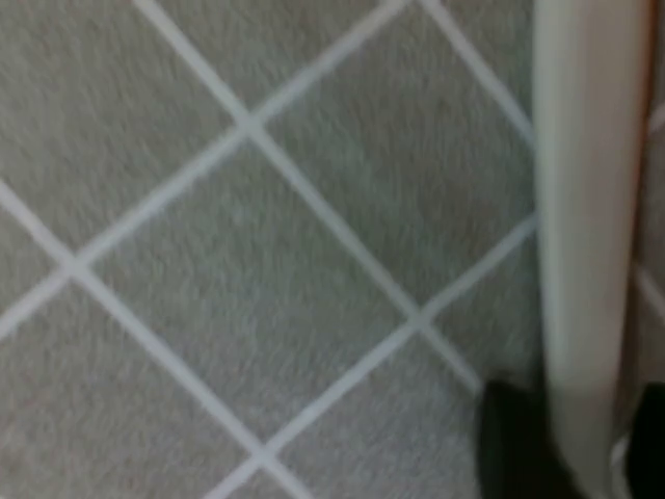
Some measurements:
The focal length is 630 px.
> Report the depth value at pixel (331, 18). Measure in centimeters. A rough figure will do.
Depth: 11 centimeters.
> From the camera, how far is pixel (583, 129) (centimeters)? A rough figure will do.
11 centimeters, roughly.
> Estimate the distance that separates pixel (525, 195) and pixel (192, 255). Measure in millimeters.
Looks like 63 millimeters.
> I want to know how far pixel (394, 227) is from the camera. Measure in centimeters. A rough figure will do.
The camera is 12 centimeters from pixel (394, 227).
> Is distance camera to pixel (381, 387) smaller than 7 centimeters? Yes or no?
No
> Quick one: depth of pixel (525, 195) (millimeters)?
Looks like 119 millimeters.
